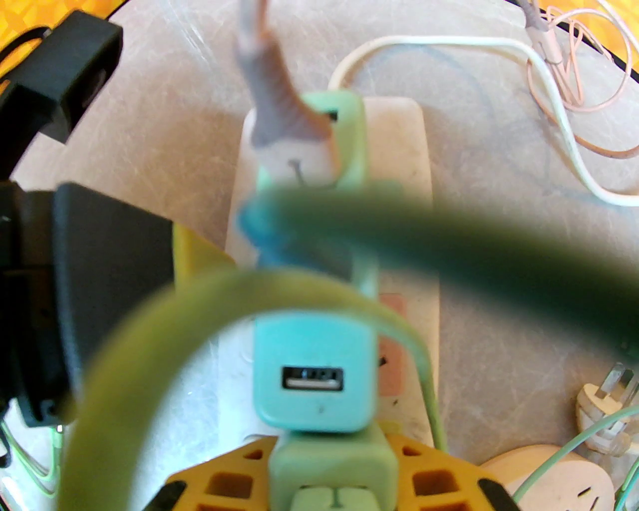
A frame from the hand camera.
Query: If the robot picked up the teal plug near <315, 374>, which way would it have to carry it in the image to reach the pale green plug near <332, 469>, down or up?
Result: down
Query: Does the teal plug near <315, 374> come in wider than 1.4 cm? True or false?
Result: true
